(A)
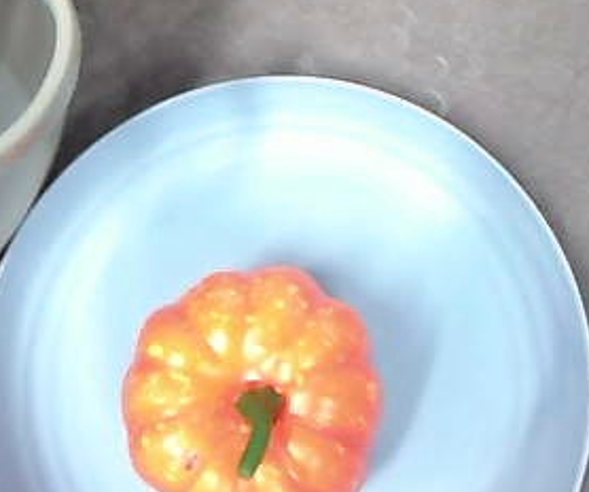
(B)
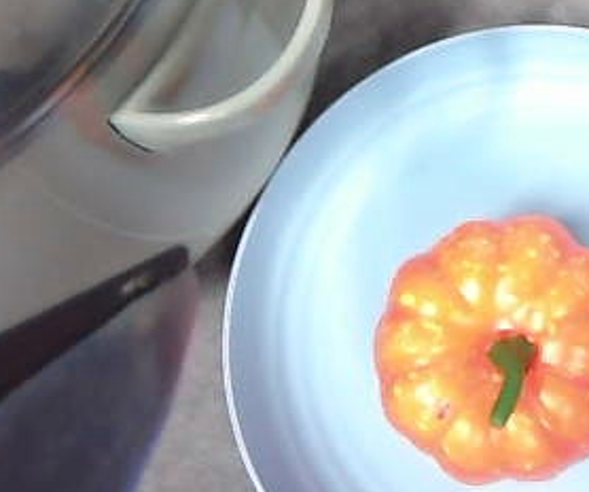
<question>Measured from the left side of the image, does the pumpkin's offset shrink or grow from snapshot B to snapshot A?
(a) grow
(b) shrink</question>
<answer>b</answer>
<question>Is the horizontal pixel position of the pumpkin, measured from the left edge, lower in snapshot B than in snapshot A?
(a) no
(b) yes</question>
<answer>a</answer>
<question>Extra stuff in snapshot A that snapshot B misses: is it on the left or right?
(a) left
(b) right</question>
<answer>b</answer>
